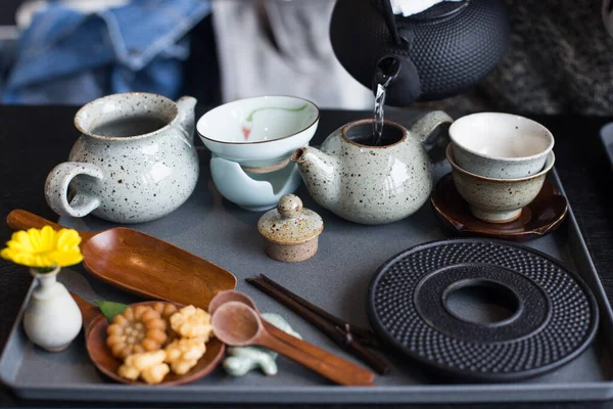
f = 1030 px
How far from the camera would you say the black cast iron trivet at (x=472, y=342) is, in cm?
~64.9 centimetres
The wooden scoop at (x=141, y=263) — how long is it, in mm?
~169 millimetres
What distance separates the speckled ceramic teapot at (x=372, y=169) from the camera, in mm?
~749 millimetres
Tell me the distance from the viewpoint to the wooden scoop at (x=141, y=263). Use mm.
~740 millimetres
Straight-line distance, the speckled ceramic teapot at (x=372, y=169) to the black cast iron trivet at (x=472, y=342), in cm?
~16.0 centimetres
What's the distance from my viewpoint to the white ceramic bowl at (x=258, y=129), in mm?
~841 millimetres
